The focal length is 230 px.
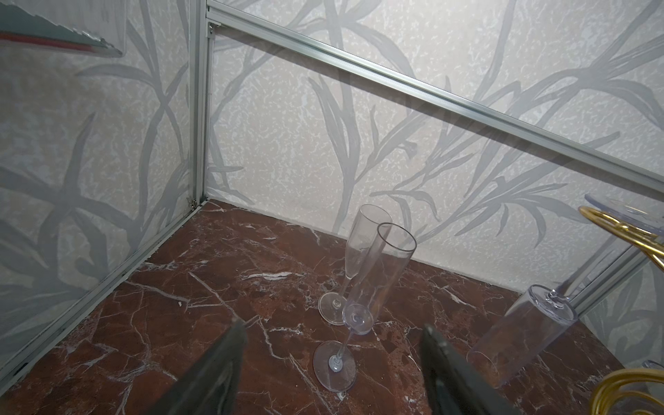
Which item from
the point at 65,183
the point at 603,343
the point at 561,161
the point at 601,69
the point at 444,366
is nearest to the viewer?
the point at 444,366

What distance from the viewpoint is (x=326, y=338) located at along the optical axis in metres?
0.402

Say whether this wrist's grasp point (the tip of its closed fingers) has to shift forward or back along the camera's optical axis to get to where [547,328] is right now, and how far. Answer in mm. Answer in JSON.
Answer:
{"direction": "forward", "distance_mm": 147}

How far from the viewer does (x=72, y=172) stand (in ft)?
1.049

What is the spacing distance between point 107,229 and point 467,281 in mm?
836

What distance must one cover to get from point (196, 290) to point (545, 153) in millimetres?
811

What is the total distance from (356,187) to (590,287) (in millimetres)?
790

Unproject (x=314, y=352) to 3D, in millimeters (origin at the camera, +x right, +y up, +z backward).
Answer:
(-26, -220, -374)

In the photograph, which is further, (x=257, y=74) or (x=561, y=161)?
(x=561, y=161)

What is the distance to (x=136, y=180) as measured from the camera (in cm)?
43.6

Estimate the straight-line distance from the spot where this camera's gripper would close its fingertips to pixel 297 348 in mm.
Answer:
327

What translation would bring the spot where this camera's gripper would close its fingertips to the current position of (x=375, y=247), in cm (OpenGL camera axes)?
(5.0, 0.9, -16.0)

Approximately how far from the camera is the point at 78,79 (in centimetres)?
29.7

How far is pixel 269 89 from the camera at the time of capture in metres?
0.531

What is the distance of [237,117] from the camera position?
0.562 m

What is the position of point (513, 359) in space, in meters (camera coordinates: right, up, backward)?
(0.214, -0.166, -0.271)

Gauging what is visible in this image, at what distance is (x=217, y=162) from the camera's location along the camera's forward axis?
2.021ft

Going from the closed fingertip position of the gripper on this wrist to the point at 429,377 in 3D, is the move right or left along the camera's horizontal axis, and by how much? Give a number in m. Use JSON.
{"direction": "right", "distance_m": 0.037}

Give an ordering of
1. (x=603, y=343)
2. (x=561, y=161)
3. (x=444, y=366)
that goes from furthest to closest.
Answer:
(x=603, y=343), (x=561, y=161), (x=444, y=366)

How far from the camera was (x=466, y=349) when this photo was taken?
470 millimetres

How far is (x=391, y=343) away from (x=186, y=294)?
0.369 metres

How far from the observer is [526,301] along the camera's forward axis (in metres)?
0.258

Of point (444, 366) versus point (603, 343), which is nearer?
point (444, 366)

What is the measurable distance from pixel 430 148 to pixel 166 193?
0.634m

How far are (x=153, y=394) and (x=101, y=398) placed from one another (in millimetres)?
50

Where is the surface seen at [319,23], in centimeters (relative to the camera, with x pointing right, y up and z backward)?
(-2.3, 34.9, -47.4)

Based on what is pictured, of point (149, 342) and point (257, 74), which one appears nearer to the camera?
point (149, 342)
